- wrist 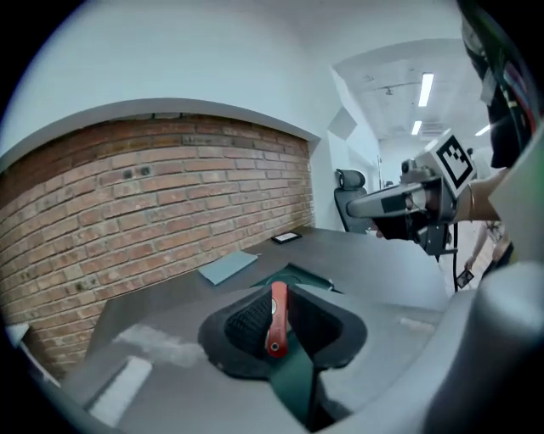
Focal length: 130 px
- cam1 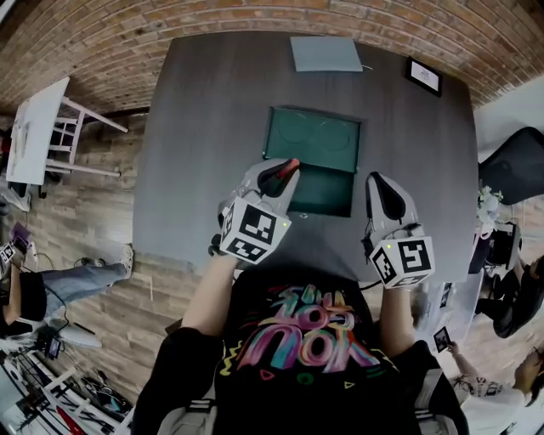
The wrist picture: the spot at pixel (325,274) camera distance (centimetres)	37.4
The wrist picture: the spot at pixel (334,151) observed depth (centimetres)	88.1
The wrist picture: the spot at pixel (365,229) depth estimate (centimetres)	86.0
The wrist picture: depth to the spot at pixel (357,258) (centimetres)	42.0
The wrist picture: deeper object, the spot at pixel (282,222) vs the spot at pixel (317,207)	spot at pixel (317,207)
